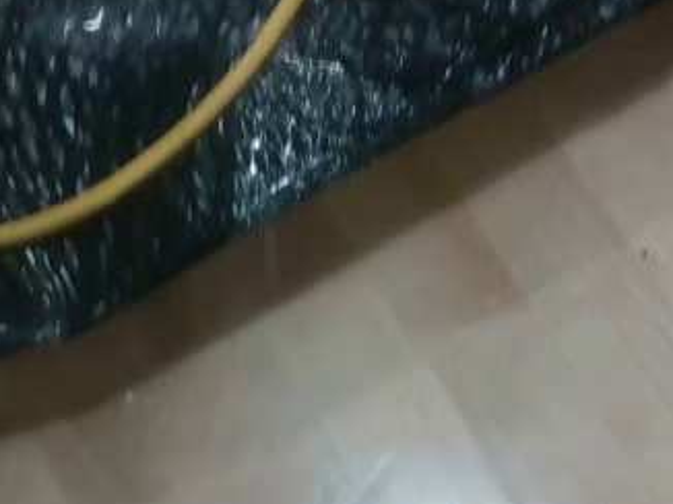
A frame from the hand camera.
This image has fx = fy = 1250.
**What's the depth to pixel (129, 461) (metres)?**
0.429

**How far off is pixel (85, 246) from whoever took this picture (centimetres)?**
37.5

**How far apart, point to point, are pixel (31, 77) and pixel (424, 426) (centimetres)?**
17.2

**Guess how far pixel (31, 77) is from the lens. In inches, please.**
15.0

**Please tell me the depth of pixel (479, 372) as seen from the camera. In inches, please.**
17.1

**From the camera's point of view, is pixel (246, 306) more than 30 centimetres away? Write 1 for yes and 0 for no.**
1

